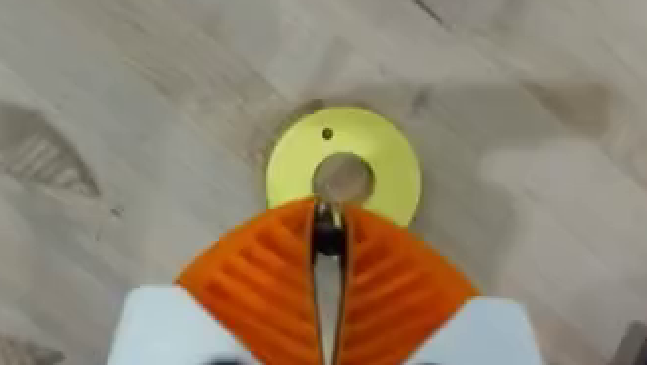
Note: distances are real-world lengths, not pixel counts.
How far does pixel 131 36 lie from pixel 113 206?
3.95 inches

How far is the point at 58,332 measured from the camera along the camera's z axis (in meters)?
0.436

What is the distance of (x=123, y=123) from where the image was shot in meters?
0.419

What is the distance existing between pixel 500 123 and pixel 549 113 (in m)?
0.029

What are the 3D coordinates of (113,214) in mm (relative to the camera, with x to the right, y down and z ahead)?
(-125, 19, 427)

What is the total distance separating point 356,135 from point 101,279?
0.577 feet

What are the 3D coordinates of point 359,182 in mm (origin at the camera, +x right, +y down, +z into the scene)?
(21, 0, 423)

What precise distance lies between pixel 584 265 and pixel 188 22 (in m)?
0.274

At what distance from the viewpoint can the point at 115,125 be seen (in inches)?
16.51

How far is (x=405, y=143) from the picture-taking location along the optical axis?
1.336 feet

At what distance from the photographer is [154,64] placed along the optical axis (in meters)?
0.415

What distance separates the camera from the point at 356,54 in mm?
416

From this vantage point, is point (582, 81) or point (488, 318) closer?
point (488, 318)

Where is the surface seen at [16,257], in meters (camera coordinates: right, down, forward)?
(-0.184, 0.045, 0.430)

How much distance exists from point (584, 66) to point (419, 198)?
122 mm

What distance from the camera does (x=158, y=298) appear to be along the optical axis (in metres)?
0.161

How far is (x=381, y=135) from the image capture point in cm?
40.7

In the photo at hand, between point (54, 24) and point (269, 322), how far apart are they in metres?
0.314

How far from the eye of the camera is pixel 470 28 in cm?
41.5

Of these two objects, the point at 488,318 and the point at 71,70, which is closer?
the point at 488,318

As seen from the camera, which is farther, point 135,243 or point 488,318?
point 135,243
